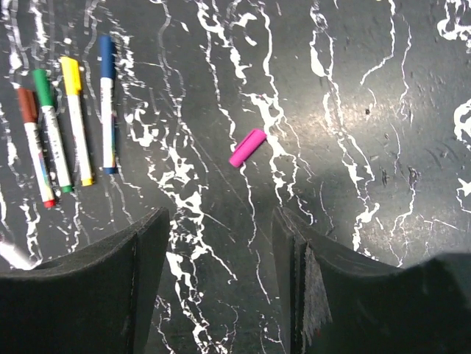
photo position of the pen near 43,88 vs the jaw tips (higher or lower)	higher
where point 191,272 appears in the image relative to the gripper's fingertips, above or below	below
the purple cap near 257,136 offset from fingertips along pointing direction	4.4 inches
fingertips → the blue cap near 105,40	9.9 inches
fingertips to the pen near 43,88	11.6 inches
